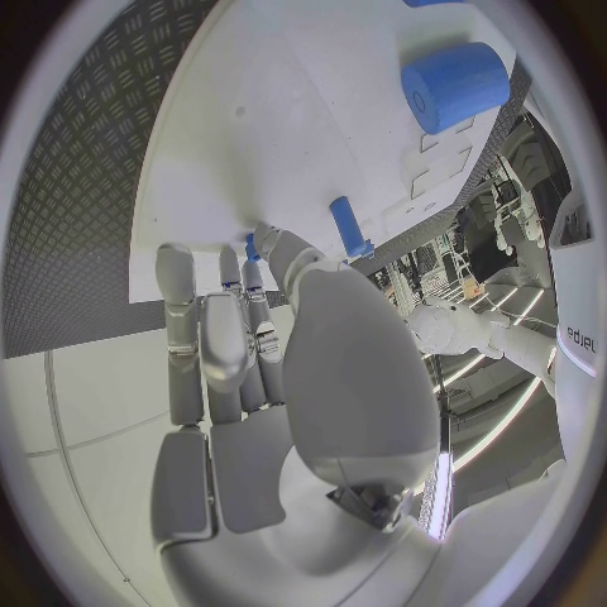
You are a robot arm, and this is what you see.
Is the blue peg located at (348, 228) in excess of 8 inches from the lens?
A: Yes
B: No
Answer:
B: No
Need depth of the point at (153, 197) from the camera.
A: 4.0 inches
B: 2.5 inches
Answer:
B: 2.5 inches
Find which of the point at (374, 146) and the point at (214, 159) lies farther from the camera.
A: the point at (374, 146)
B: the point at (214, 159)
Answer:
A: the point at (374, 146)
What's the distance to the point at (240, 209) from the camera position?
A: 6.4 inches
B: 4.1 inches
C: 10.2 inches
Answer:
B: 4.1 inches
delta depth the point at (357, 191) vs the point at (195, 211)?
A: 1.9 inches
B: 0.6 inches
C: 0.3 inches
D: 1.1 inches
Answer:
A: 1.9 inches
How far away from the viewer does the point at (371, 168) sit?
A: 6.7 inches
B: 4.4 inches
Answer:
B: 4.4 inches
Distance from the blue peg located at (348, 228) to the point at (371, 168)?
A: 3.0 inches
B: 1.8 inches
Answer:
B: 1.8 inches
